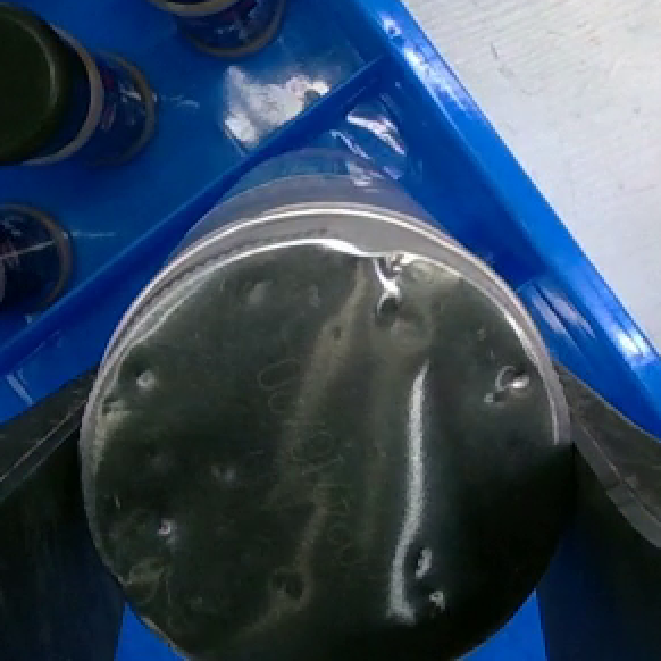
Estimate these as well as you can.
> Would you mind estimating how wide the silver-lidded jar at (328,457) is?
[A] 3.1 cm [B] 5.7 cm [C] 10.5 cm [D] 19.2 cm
B
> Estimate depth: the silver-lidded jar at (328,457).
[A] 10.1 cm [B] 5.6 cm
A
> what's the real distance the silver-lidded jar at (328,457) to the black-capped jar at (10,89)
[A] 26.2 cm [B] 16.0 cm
B
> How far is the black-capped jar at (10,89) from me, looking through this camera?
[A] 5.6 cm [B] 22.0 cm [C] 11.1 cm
B
